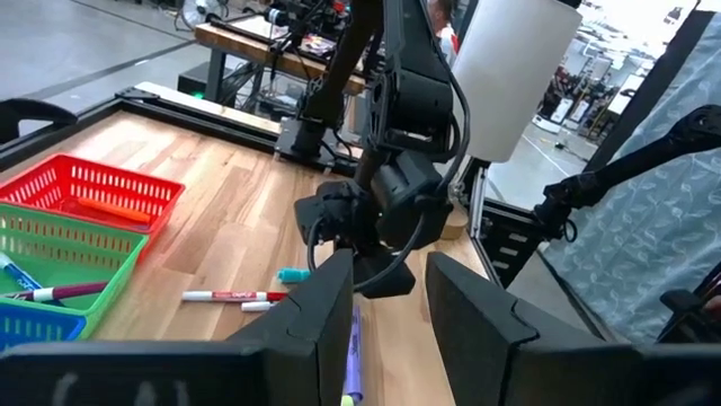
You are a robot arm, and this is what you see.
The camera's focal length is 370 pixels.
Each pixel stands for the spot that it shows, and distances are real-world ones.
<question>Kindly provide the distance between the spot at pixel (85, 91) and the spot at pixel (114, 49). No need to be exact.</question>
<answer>Estimated: 1.2 m.</answer>
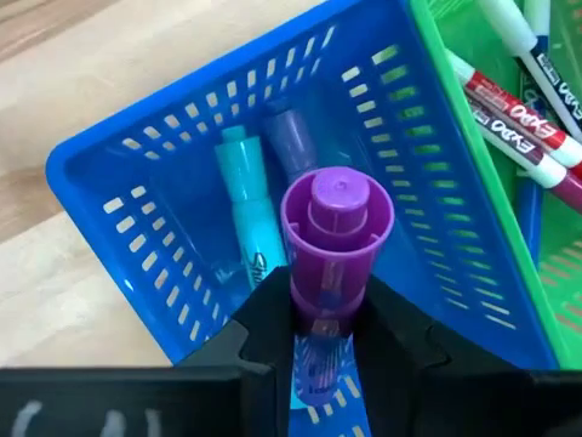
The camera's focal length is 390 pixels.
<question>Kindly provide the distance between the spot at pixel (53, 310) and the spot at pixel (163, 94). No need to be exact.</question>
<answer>Estimated: 0.1 m.</answer>
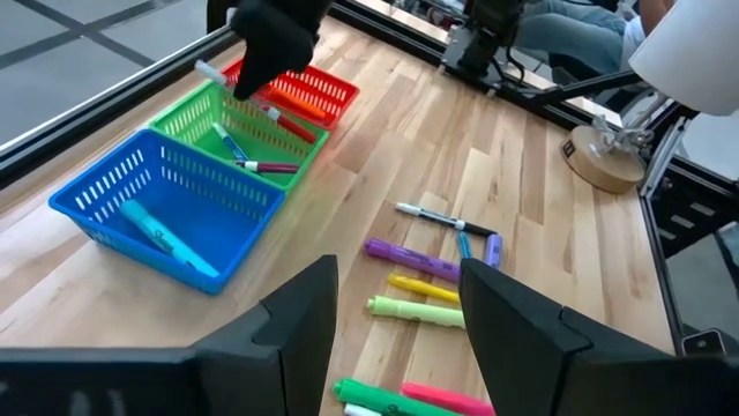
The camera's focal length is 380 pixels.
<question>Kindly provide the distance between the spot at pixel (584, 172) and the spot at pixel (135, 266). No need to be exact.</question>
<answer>Estimated: 0.7 m.</answer>
